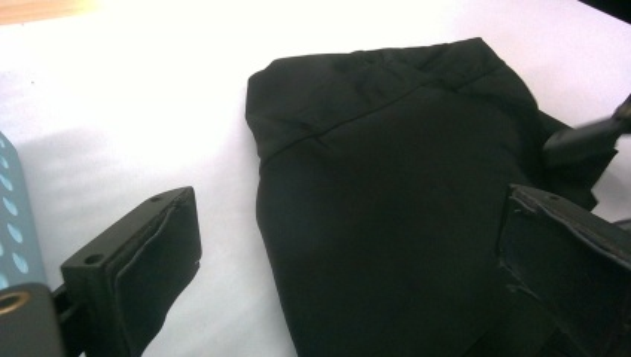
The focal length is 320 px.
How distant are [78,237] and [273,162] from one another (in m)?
0.105

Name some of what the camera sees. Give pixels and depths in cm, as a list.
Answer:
- black garment (402, 194): 18.5 cm

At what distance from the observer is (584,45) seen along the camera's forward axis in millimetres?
366

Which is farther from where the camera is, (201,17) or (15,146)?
(201,17)

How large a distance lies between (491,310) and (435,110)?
0.134m

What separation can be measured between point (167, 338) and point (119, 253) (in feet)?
0.313

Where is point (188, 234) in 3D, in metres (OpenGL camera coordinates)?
(-0.034, -0.015, -0.087)

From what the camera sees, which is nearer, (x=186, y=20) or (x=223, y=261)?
(x=223, y=261)

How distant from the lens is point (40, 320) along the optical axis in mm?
50

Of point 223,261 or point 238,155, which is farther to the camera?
point 238,155

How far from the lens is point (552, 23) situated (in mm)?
392

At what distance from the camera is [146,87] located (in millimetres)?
228

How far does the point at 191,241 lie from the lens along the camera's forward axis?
0.287ft

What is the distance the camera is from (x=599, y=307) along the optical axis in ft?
0.201

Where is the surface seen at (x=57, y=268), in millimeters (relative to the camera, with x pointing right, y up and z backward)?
(-119, -42, -148)

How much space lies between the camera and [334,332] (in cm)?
13.0

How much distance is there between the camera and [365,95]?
228 mm
